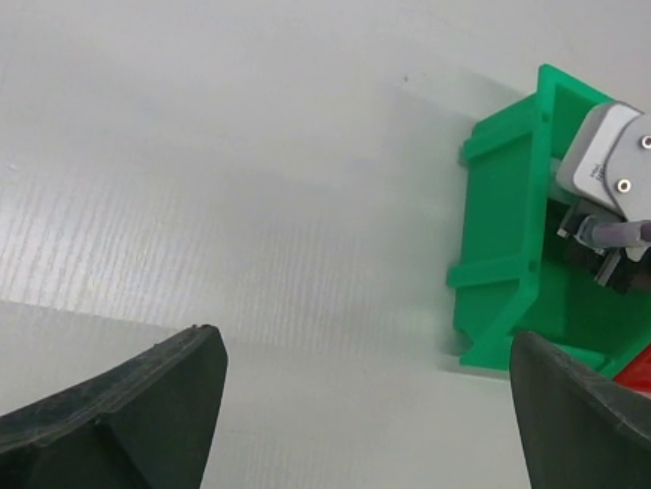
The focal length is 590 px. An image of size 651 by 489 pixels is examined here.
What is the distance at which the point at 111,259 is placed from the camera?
301 mm

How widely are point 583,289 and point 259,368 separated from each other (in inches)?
9.44

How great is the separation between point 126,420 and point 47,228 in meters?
0.224

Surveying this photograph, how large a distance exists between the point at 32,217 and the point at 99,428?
0.233 m

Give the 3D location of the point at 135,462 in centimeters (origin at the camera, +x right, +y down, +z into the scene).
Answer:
(-3.2, 3.6, 9.9)

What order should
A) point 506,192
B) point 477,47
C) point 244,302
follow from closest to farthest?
point 244,302 → point 506,192 → point 477,47

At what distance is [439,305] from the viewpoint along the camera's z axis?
1.226 ft

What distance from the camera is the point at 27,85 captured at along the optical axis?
30.1cm

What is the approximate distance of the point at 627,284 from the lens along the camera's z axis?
28.1 centimetres

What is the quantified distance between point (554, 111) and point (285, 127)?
170mm

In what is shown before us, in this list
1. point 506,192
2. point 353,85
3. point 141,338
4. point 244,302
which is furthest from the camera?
point 353,85

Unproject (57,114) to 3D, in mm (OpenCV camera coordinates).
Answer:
(-131, -64, 304)

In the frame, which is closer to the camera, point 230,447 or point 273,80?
point 230,447

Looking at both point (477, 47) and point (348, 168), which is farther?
point (477, 47)

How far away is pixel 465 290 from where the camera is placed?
363 millimetres

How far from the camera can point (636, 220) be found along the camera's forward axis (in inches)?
9.14

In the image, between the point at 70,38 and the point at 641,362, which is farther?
the point at 641,362

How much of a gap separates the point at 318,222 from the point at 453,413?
14.9 centimetres

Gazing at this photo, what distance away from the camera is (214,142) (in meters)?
0.333

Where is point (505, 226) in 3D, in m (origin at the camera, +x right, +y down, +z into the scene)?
(0.107, -0.011, 0.340)

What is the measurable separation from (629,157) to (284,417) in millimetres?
217

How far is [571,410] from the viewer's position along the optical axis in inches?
3.64

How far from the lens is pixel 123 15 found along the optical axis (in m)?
0.326
